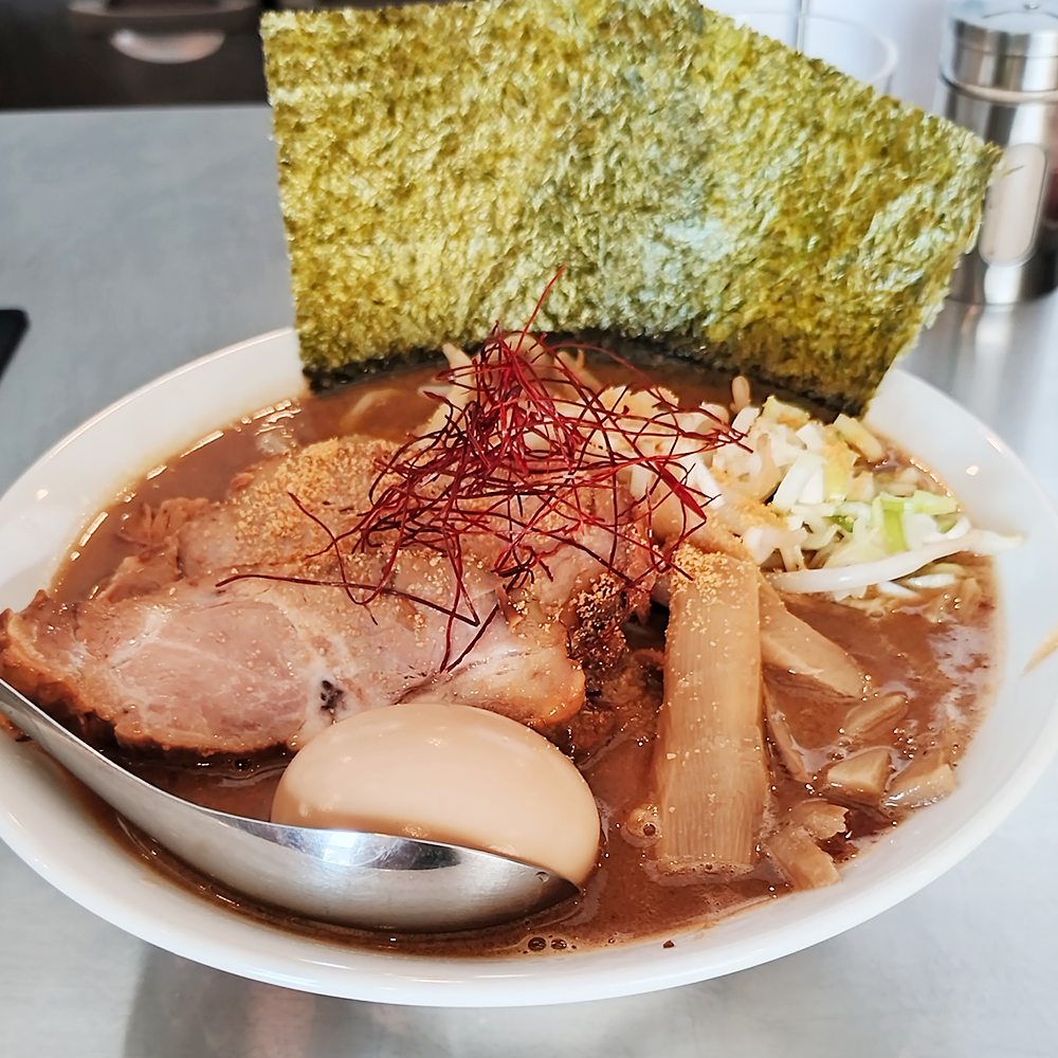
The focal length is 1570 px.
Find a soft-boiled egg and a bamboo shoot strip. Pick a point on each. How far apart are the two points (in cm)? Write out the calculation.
Soft-boiled egg: pixel (447, 785), depth ≈ 25.5 cm
Bamboo shoot strip: pixel (711, 718), depth ≈ 28.0 cm
Gap in the image plane ≈ 4.7 cm
Depth gap = 28.0 − 25.5 = 2.5 cm
Distance = √(gap in the image plane² + depth gap²) = √(4.7² + 2.5²) = 5.3 cm
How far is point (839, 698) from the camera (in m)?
0.29
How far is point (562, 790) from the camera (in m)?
0.26
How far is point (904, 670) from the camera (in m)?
0.30
